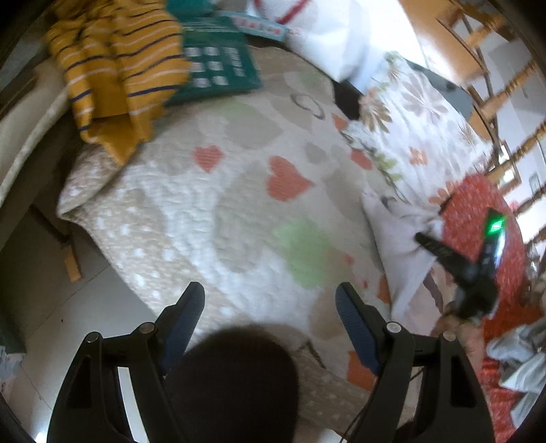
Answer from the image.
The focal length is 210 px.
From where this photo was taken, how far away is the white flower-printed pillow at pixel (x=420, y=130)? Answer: about 46.0 cm
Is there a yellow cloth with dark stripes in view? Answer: Yes, a yellow cloth with dark stripes hangs over the edge at the upper left.
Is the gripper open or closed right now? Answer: The gripper is open, with its black fingers spread apart.
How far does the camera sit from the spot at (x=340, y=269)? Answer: about 29.8 cm
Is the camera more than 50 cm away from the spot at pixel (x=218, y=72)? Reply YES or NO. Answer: NO
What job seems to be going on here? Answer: Tidying up a bed
